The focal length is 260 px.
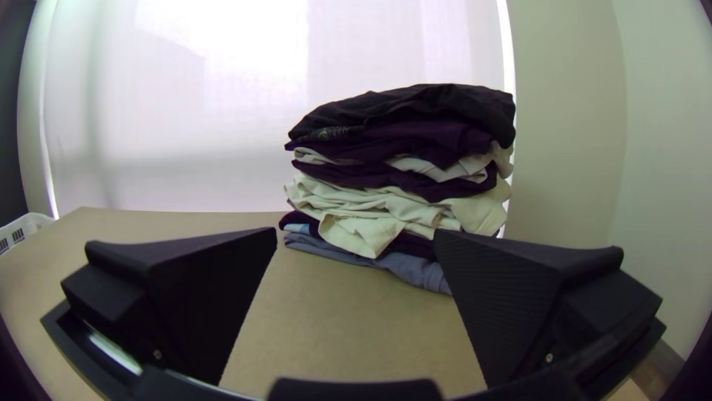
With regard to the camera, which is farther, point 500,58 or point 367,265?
point 500,58

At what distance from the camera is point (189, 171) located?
1.885ft

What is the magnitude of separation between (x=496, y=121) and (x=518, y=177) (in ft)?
1.538

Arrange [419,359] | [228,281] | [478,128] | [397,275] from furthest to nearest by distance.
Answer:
[397,275] → [478,128] → [419,359] → [228,281]

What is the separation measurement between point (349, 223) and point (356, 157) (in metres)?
0.095

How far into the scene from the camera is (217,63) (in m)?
0.533

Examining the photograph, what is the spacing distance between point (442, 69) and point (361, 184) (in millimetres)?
442

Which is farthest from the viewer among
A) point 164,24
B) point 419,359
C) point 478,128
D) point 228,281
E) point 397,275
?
point 164,24

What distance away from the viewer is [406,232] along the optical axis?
0.321 metres

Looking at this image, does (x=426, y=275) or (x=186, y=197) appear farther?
(x=186, y=197)

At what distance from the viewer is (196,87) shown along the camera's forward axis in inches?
21.17

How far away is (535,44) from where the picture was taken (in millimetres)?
496

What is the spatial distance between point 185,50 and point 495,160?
0.731 m

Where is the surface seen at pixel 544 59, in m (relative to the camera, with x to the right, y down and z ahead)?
(0.483, -0.285, 0.479)

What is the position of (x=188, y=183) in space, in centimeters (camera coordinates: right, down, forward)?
(-45.5, 3.7, 57.9)

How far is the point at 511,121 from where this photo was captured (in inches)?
10.24

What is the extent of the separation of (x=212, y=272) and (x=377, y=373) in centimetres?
19.0

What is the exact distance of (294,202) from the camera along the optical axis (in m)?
0.411

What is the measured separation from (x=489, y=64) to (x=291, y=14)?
0.552 m

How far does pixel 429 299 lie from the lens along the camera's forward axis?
0.856 ft

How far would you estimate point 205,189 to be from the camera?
1.926ft

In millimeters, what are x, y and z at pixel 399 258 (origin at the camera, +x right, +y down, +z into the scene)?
(54, 113, 309)

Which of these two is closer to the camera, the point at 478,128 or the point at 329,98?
the point at 478,128
